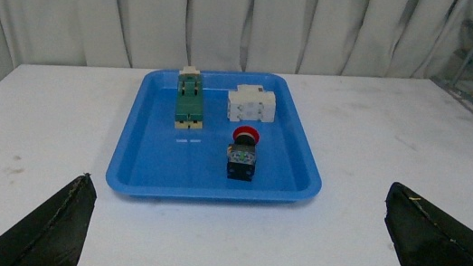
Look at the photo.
Operator: I need to line up with the blue tray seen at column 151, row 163. How far sideways?
Robot: 0.079 m to the left, roughly.
Operator: How far must you still advance to be level with the button?
Robot: Approx. 0.301 m.
Operator: which way to nudge the arm for the button, left or right
Robot: The answer is right.
